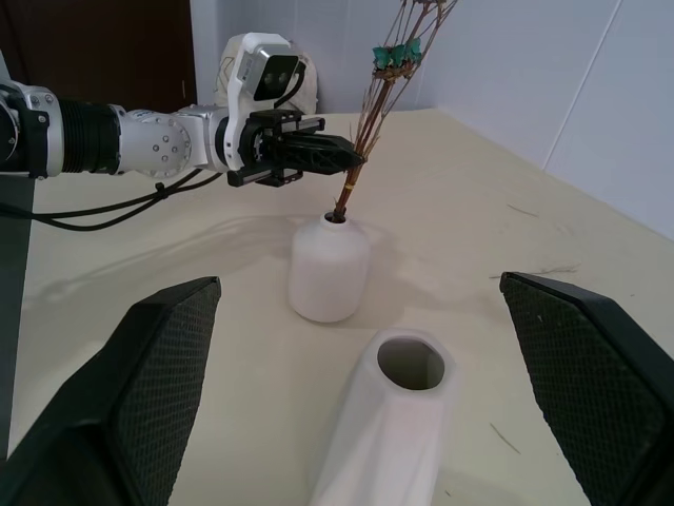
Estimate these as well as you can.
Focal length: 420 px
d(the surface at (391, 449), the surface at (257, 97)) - 288 mm
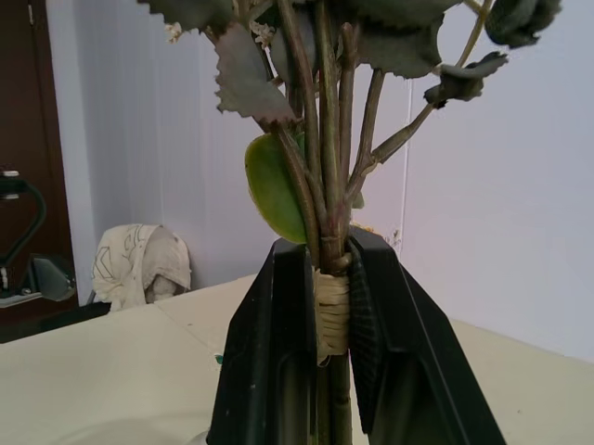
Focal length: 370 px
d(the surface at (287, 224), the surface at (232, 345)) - 31 mm
